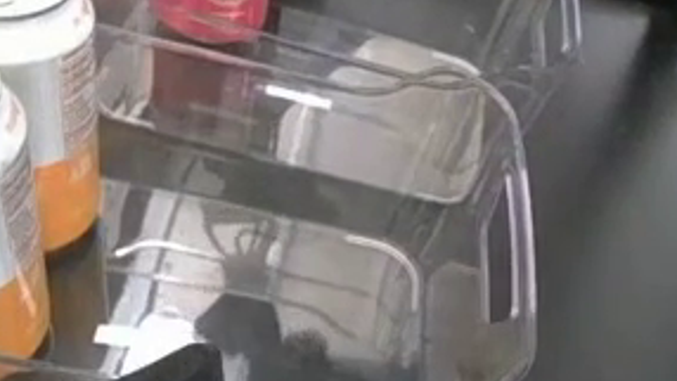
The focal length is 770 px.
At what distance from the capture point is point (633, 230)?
488 mm

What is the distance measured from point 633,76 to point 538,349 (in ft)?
1.09

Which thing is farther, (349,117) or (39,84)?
(349,117)

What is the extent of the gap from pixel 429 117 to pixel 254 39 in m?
0.14

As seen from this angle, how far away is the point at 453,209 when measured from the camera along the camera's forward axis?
0.42 metres

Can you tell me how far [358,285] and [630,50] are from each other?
40.5cm

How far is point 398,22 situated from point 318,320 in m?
0.28

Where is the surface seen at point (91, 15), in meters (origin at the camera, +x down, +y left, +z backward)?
(-0.066, 0.093, -0.311)

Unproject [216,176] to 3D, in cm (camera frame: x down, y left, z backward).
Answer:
(-0.7, 6.5, -43.2)

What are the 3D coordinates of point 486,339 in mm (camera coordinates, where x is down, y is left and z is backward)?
(53, -53, -268)

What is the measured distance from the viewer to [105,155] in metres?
0.43

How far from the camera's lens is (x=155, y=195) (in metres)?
0.41

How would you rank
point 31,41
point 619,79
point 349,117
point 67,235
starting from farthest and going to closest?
point 619,79
point 349,117
point 67,235
point 31,41

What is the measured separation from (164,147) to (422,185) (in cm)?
14.5

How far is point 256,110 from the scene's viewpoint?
17.24 inches

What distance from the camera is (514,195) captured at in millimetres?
303

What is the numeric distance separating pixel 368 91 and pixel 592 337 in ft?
0.60

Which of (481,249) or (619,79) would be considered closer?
(481,249)

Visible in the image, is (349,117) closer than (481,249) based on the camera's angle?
No

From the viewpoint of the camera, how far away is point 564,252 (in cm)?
46.0

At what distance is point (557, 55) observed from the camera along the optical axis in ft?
1.34

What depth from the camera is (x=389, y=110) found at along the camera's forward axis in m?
0.42

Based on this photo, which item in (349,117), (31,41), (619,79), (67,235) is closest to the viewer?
(31,41)
